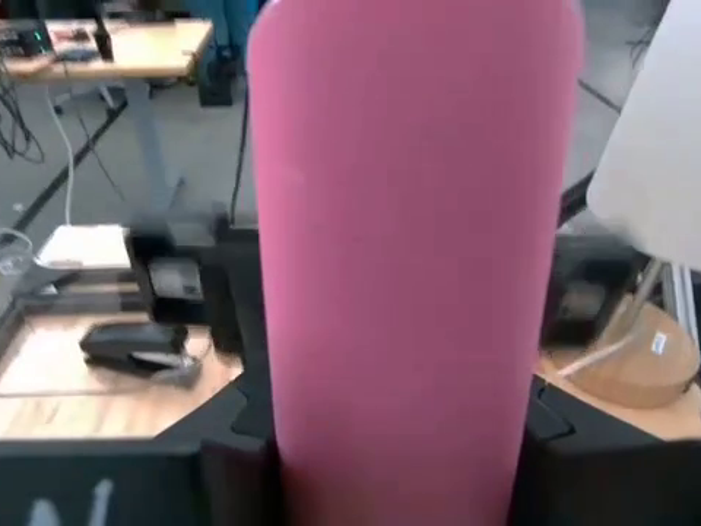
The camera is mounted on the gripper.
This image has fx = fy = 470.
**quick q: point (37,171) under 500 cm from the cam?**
Yes

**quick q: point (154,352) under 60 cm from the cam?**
Yes

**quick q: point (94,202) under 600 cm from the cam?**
Yes

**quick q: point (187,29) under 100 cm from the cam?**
No

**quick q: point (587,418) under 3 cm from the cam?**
No

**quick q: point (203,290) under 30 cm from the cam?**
Yes

